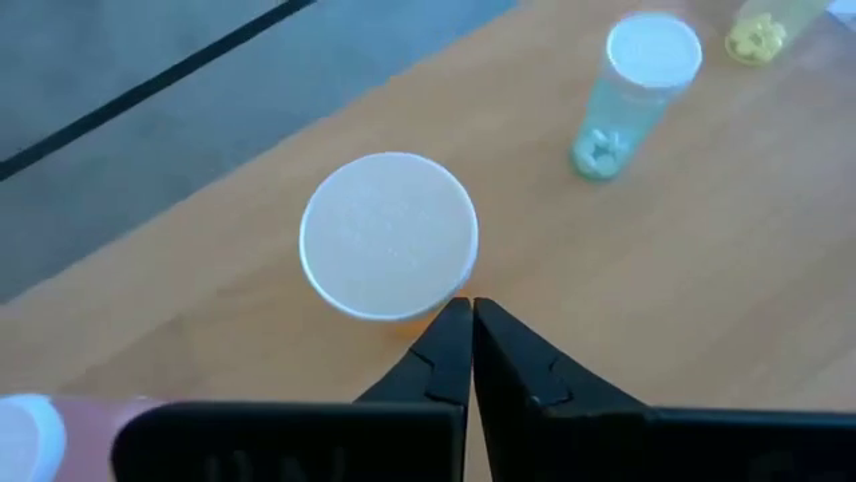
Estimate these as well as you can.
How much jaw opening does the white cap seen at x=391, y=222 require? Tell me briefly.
The white cap seen at x=391, y=222: about 4.6 cm.
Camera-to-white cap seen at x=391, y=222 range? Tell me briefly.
Maybe 11.2 cm.
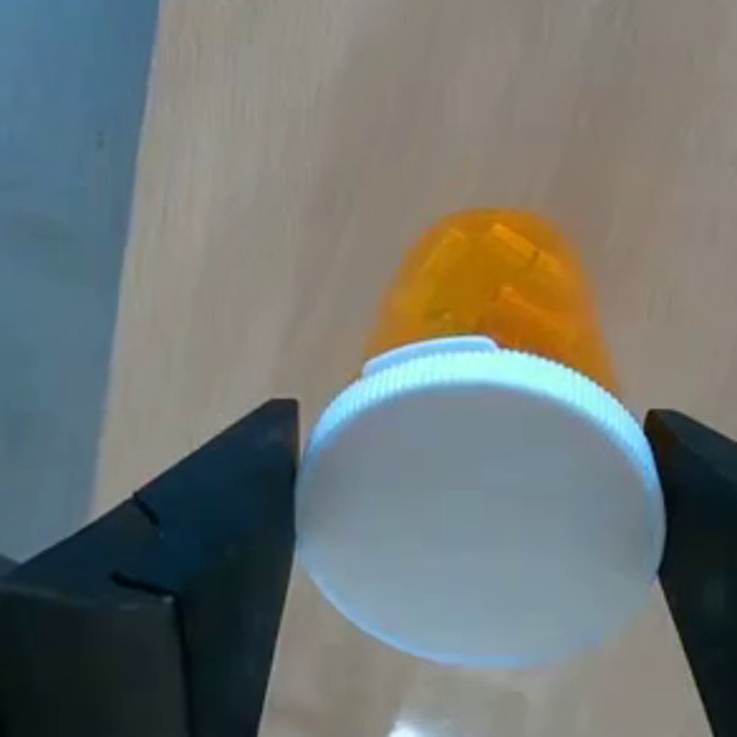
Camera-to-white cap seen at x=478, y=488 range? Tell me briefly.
Maybe 9.2 cm.
